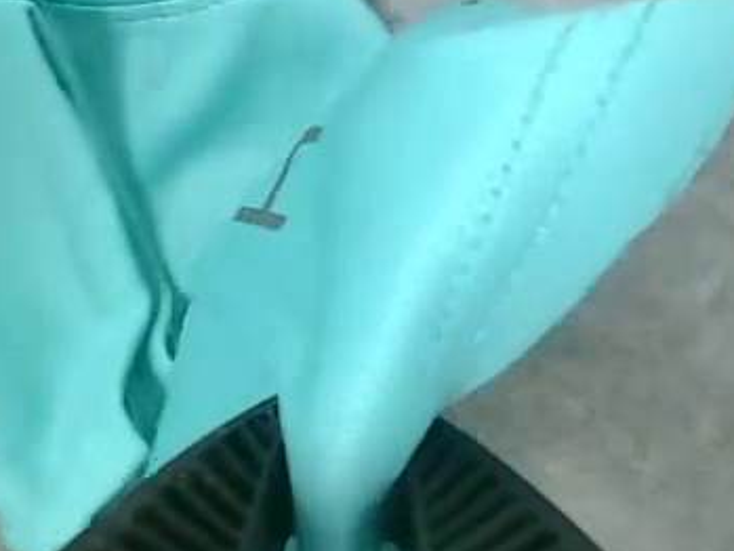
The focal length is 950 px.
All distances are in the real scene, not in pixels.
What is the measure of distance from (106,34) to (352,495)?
130 millimetres

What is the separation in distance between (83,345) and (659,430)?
0.149 m

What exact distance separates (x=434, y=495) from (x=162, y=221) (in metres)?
0.135

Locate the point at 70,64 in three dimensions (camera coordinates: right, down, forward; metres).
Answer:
(-0.063, -0.045, 0.204)

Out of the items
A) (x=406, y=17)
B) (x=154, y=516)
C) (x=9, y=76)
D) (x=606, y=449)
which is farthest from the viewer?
(x=606, y=449)

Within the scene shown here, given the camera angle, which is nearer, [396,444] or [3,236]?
[396,444]

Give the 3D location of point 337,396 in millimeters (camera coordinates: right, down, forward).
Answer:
(-4, 15, 115)

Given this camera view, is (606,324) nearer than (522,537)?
No

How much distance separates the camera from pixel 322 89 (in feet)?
0.725

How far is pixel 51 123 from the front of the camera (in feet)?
0.681

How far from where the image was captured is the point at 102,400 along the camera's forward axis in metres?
0.226

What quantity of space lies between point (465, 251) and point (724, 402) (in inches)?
6.83

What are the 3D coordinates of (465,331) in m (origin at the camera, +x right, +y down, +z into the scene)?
(0.012, 0.007, 0.112)

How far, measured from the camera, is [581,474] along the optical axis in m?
0.253

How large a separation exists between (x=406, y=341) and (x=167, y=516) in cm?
3.3

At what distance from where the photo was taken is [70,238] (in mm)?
224

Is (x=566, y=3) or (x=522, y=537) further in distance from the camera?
(x=566, y=3)

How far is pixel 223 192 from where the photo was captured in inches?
8.90

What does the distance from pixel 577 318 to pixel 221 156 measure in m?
0.099

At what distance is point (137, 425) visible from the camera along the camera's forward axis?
0.228 m

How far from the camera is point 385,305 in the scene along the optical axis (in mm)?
111

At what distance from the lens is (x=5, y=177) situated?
0.691 ft

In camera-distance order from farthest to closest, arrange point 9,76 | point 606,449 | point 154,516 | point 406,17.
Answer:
point 606,449 > point 406,17 > point 9,76 > point 154,516
